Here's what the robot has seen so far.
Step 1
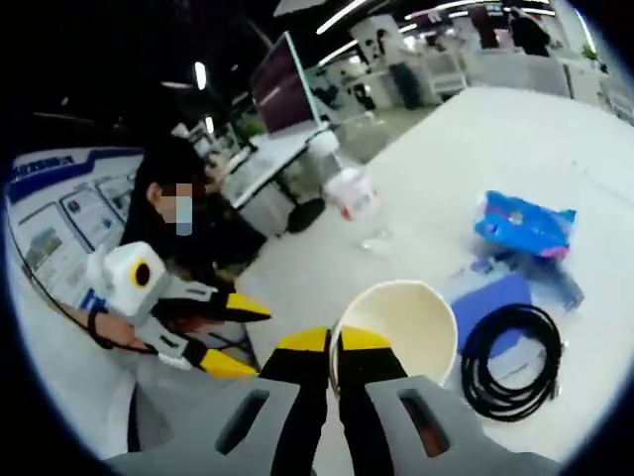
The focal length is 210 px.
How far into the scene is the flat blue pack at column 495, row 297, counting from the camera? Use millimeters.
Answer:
About 155 mm from the camera.
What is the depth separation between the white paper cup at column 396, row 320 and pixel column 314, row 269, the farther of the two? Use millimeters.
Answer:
238 mm behind.
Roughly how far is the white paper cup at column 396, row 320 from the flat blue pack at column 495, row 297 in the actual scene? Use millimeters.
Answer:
I'd say 143 mm.
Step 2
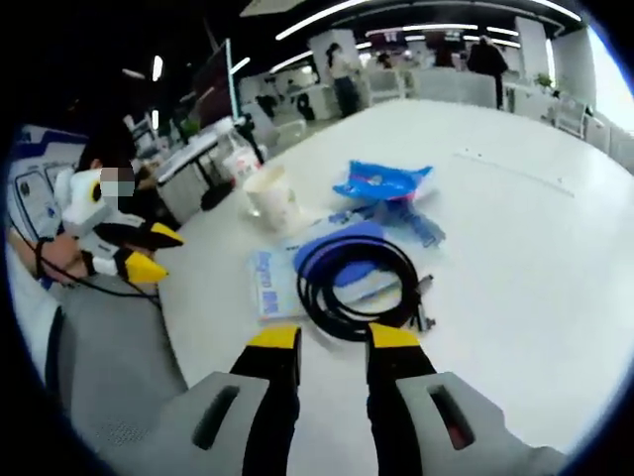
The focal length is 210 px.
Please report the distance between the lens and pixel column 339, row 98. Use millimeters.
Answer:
Roughly 3005 mm from the viewpoint.
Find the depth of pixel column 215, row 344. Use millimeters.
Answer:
Approximately 193 mm.
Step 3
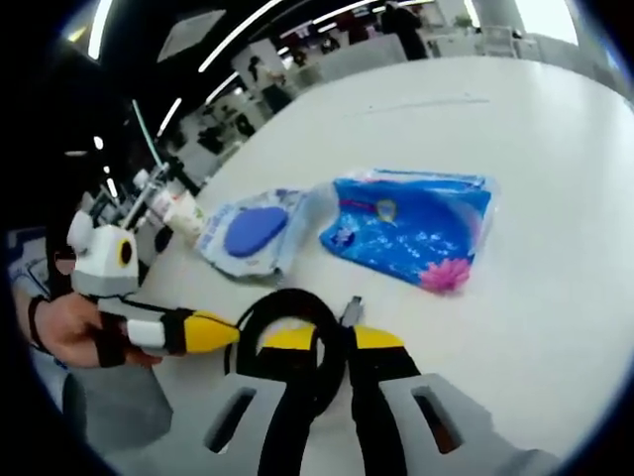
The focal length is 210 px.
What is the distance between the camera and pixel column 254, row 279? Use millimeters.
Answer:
Somewhere near 208 mm.
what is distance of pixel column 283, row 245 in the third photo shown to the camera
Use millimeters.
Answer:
177 mm, roughly.
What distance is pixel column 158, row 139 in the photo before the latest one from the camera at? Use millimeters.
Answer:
It's roughly 2652 mm from the lens.
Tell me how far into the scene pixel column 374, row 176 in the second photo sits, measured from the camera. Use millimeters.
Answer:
About 292 mm.
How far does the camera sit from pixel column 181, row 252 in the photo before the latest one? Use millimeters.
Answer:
Roughly 359 mm.
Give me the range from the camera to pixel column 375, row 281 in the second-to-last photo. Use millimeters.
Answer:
Somewhere near 198 mm.
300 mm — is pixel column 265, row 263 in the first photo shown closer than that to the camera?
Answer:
no
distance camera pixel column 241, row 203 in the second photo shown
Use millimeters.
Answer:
Depth: 422 mm.
